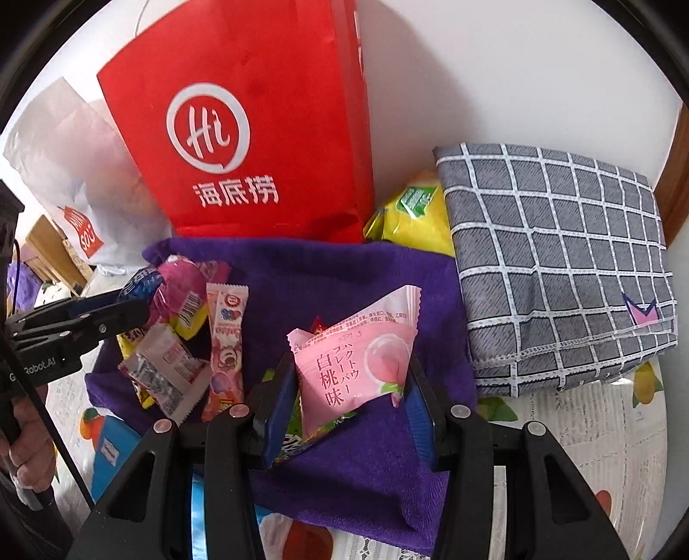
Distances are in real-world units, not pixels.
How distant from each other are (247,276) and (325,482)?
20.1cm

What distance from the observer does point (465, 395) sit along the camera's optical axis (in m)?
0.142

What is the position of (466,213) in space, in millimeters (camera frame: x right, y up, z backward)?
(96, 66, -197)

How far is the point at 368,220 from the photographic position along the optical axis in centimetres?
24.9

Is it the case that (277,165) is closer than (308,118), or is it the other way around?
(308,118)

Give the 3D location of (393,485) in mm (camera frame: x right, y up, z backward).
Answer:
(27, -119, -132)

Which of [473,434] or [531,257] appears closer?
[473,434]

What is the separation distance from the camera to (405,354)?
9.7 cm

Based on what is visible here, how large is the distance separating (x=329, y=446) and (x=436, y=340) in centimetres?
10.5

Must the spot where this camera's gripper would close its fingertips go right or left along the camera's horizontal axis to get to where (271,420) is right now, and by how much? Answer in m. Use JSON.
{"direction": "left", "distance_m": 0.024}

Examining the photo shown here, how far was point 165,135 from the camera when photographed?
156mm

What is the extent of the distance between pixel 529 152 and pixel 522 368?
0.683 ft

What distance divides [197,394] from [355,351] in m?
0.166

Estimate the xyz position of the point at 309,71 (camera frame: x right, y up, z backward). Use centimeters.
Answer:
(-2.5, 13.6, -11.9)

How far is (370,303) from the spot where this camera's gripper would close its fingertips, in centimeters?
9.7

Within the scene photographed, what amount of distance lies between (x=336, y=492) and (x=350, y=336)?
0.119 meters

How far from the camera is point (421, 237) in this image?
21.7 cm

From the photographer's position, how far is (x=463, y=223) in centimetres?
19.5

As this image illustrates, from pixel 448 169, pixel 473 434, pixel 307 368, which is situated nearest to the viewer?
pixel 473 434

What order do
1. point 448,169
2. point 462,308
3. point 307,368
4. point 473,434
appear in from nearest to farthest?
point 473,434, point 307,368, point 462,308, point 448,169

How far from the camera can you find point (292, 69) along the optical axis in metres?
0.117

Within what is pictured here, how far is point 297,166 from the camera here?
179 millimetres

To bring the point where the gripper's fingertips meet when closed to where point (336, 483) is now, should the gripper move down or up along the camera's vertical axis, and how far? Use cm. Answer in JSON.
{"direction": "down", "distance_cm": 8.8}

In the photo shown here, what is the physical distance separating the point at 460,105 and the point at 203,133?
0.794 ft

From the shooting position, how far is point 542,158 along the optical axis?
0.190 meters

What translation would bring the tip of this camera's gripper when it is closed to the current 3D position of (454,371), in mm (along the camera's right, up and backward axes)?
(65, -13, -26)
